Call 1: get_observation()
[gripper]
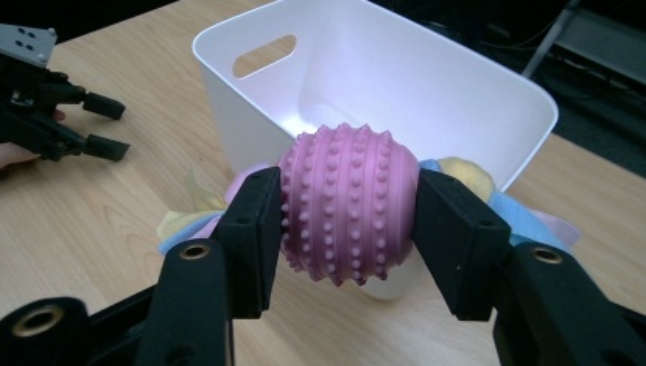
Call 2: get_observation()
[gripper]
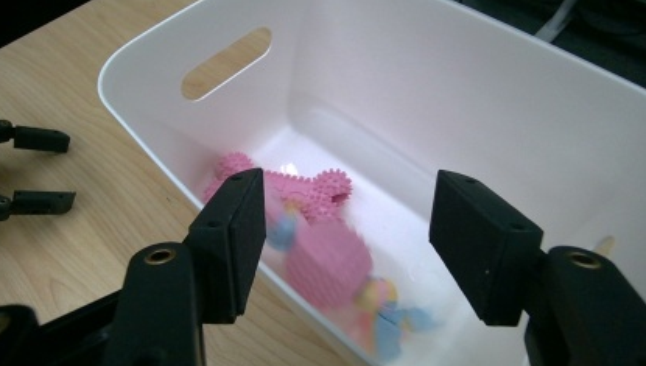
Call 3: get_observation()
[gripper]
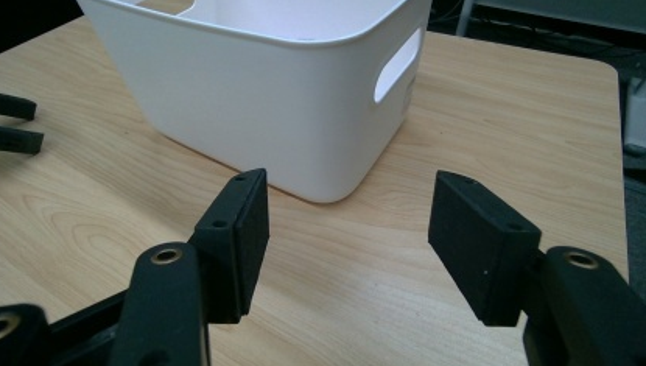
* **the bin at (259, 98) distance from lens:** 0.215 metres
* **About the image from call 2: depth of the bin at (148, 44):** 0.193 metres
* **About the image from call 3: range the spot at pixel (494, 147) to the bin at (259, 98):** 0.232 metres
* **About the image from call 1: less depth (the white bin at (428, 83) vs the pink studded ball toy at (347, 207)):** the pink studded ball toy
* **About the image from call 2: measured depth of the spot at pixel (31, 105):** 0.369 metres
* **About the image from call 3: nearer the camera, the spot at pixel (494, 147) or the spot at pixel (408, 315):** the spot at pixel (408, 315)
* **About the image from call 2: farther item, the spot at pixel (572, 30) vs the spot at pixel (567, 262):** the spot at pixel (572, 30)
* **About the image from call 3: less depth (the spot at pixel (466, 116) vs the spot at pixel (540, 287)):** the spot at pixel (540, 287)
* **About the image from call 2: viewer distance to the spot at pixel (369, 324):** 0.238 metres
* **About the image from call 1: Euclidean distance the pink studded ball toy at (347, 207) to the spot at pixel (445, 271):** 0.032 metres
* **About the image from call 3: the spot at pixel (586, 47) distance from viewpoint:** 1.628 metres
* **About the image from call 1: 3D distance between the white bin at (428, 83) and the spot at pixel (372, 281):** 0.198 metres
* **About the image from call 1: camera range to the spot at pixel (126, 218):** 0.337 metres
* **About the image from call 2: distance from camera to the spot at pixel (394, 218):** 0.284 metres
